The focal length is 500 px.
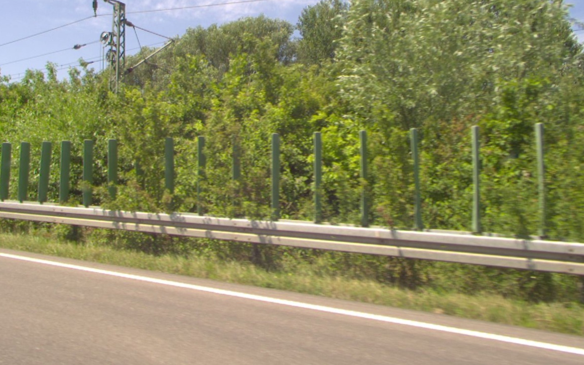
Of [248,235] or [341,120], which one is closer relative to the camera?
[248,235]

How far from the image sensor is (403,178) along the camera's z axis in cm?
640

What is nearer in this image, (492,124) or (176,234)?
(176,234)

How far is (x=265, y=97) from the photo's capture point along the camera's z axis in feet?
37.1

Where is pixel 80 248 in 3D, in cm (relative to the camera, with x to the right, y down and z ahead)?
(-358, 109, 813)

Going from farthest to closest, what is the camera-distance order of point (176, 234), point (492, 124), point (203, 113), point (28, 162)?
point (203, 113)
point (28, 162)
point (492, 124)
point (176, 234)

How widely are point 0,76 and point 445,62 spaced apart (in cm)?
1403

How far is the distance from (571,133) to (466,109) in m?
1.72

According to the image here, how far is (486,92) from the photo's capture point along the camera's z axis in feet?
32.0

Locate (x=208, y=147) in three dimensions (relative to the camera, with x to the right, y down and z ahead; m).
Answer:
(-1.34, -0.54, 7.78)

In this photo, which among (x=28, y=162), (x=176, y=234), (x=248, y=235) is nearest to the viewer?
(x=248, y=235)

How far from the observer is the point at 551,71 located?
9.64 meters

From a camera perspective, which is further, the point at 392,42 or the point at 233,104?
the point at 233,104

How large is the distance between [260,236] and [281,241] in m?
0.34

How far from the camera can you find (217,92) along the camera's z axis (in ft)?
40.5

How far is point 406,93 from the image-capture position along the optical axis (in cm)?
942

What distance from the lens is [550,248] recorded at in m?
5.38

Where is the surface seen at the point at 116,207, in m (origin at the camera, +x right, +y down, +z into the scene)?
(-2.96, 0.42, 8.08)

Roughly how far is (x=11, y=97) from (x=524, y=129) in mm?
14805

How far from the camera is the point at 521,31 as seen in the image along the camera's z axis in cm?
852

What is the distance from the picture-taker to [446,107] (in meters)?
10.7

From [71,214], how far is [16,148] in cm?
453

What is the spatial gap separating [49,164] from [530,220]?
8.51 m
